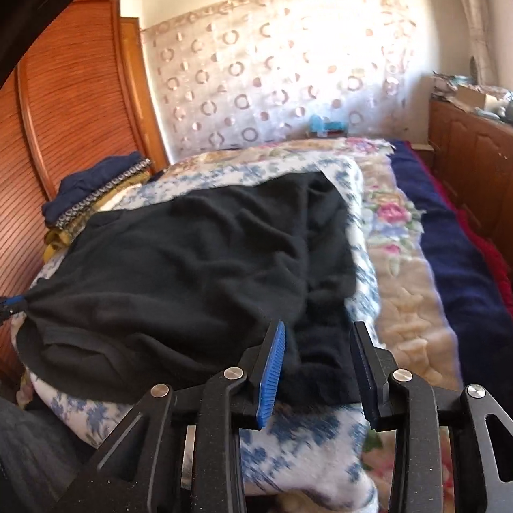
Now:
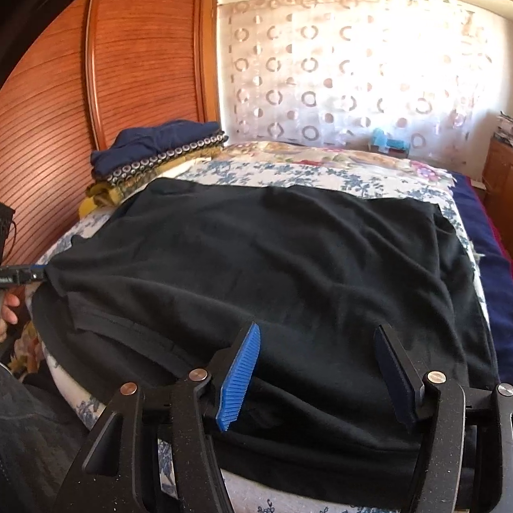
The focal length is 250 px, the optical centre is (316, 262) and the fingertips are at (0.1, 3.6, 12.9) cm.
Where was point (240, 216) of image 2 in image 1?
[150, 229]
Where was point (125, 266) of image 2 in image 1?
[72, 288]
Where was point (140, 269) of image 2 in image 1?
[82, 288]
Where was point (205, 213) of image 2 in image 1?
[125, 233]
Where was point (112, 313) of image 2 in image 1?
[67, 326]
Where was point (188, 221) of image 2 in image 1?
[112, 243]
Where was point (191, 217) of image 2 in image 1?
[114, 239]
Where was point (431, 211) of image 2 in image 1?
[307, 178]
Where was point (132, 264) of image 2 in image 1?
[77, 285]
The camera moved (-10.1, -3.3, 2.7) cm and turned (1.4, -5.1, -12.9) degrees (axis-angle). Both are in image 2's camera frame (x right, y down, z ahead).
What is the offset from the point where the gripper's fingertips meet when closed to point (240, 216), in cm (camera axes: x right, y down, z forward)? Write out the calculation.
In image 1: (150, 229)
Lens distortion: too large to triangulate
Estimated depth ≈ 28.6 cm
Right of the camera ≈ -9.1 cm
Down from the camera ≈ -5.5 cm
Offset = (right, down, depth) − fingertips = (-9.1, -5.5, 28.6) − (0.1, 3.6, 12.9) = (-9.2, -9.1, 15.7) cm
If I closed now, would that point be between the fingertips? no
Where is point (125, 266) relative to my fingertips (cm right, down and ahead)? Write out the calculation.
In image 1: (72, 288)
Lens distortion: too large to triangulate
Estimated depth ≈ 21.6 cm
Right of the camera ≈ -21.2 cm
Down from the camera ≈ 0.4 cm
Offset = (right, down, depth) − fingertips = (-21.2, 0.4, 21.6) − (0.1, 3.6, 12.9) = (-21.3, -3.2, 8.7) cm
If I closed now, would that point be between the fingertips? no
